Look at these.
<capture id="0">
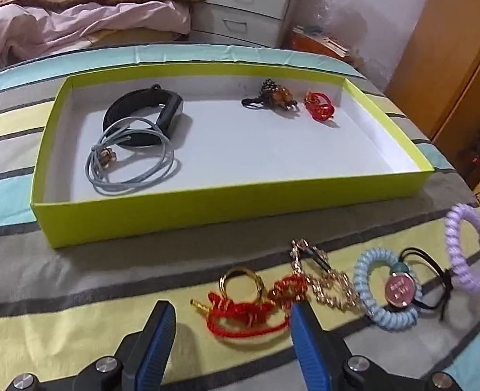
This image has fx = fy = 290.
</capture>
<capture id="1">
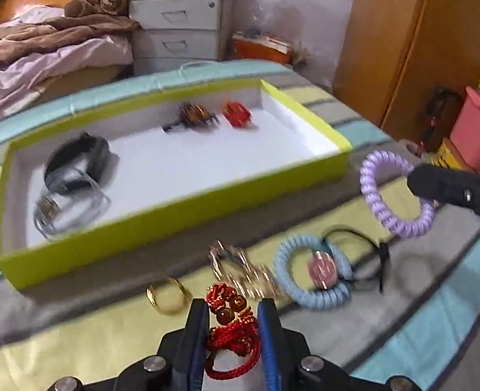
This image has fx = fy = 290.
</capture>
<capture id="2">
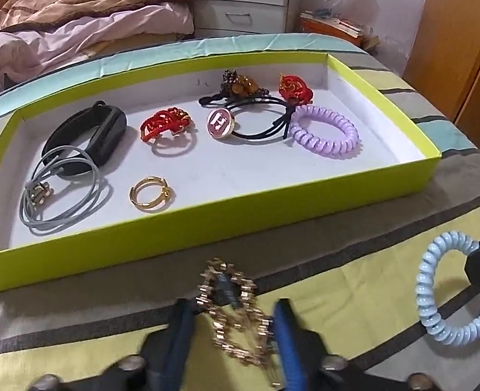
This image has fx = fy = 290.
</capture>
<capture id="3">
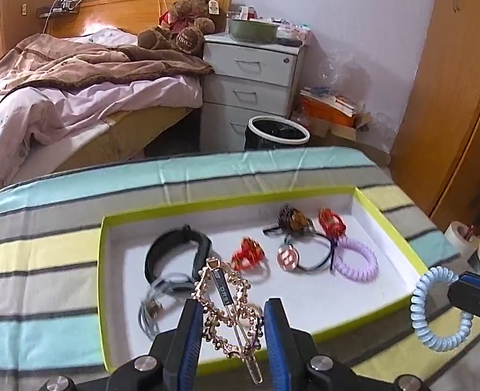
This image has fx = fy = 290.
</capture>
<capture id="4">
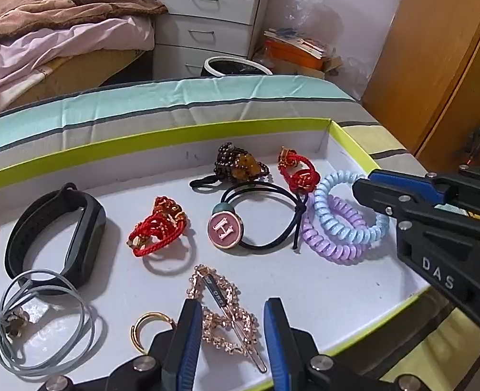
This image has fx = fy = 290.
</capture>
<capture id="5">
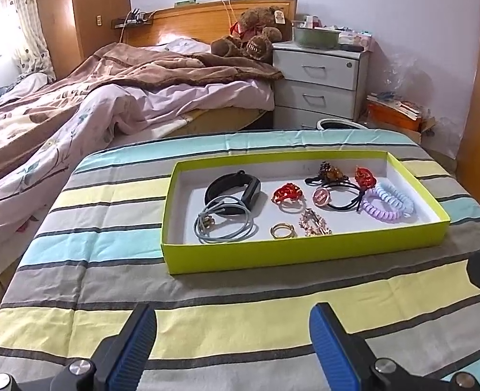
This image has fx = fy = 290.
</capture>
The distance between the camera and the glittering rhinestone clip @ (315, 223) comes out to 0.29 m.
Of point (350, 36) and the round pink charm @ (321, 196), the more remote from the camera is point (350, 36).
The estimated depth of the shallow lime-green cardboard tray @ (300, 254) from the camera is 0.24 m.
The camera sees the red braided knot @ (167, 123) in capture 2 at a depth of 0.18 m.
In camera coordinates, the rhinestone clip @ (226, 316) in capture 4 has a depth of 0.13 m.
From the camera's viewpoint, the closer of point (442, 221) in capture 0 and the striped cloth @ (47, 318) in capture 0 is the striped cloth @ (47, 318) in capture 0.
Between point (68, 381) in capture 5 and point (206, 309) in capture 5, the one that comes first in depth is point (68, 381) in capture 5.
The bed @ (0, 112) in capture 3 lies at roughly 0.47 m from the camera.
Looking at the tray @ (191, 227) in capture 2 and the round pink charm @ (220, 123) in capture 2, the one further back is the round pink charm.
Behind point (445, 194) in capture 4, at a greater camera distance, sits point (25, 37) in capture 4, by 0.41 m.
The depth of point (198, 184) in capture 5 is 0.36 m.
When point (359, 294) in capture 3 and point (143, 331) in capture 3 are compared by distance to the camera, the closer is point (143, 331) in capture 3.
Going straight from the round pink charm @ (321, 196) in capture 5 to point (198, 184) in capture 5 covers 0.15 m.
